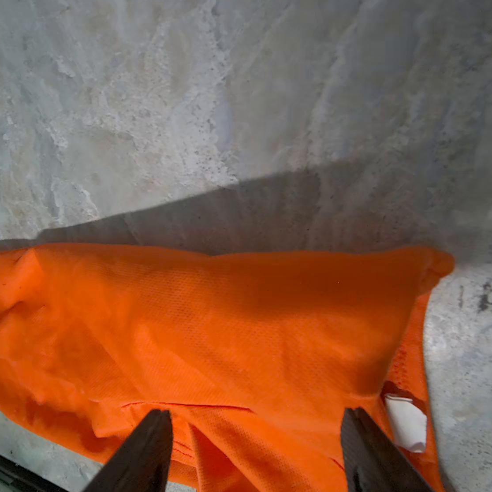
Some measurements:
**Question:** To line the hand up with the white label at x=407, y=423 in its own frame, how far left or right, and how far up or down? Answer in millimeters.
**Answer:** 72 mm right; 38 mm down.

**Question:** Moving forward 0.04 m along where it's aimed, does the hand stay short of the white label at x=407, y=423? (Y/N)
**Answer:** N.

